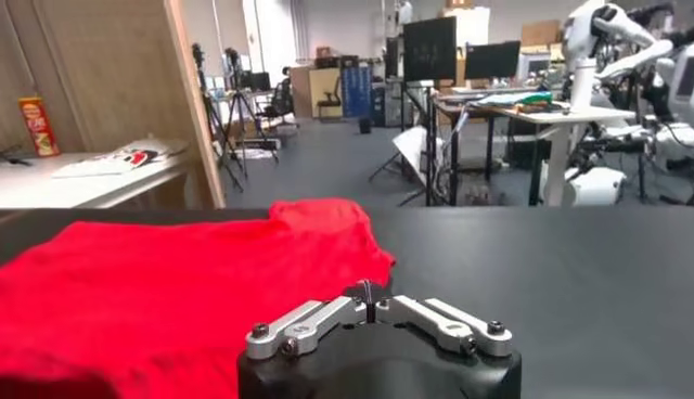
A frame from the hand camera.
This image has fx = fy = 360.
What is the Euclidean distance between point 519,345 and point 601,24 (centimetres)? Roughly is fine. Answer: 249 cm
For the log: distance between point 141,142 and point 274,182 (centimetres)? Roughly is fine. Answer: 242 cm
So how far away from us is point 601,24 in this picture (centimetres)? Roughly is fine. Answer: 205 cm
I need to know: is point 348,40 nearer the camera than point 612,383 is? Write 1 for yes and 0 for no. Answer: 0
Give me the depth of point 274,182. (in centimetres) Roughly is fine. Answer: 357 cm
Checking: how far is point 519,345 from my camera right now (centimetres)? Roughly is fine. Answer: 29 cm
